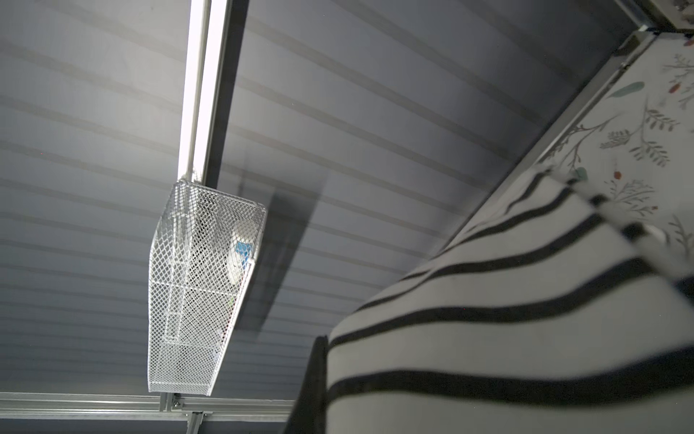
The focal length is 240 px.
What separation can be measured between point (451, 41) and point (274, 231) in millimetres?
356

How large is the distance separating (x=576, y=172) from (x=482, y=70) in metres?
0.17

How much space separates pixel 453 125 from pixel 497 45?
96mm

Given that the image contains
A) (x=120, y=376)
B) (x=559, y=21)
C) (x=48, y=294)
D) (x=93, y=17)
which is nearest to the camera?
(x=93, y=17)

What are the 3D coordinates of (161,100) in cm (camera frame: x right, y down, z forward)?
(-20.5, -12.3, 28.5)

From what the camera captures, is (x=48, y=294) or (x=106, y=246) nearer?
(x=106, y=246)

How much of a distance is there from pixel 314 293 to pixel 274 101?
37.3 cm

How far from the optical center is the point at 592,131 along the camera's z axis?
298mm

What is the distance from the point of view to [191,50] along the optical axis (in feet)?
0.79

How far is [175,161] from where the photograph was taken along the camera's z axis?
327 mm

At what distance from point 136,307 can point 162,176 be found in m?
0.32

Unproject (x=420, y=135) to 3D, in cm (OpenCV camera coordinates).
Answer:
(12.1, -10.5, 35.0)

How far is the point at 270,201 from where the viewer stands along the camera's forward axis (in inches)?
15.18

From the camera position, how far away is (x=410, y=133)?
1.141 ft

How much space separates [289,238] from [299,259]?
0.170ft

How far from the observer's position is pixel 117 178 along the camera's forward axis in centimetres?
33.0

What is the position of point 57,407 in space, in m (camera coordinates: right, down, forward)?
(-0.740, 0.482, 0.643)

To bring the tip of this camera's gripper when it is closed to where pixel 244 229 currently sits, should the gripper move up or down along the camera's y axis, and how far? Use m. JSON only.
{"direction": "up", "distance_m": 0.031}

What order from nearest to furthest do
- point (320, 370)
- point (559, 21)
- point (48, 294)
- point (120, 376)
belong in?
point (320, 370), point (559, 21), point (48, 294), point (120, 376)

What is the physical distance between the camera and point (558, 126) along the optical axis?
34.0 cm

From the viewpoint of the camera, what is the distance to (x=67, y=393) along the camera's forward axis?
2.151ft

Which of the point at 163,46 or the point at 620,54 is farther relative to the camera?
the point at 620,54

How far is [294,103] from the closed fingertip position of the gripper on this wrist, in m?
0.28

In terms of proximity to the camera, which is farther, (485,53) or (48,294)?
(48,294)

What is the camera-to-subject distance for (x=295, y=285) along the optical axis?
509 mm

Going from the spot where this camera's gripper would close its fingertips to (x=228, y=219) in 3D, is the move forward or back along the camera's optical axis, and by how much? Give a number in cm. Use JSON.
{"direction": "forward", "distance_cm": 22.4}

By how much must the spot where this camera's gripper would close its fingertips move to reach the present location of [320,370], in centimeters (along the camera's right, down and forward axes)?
(-0.6, -0.5, -2.0)
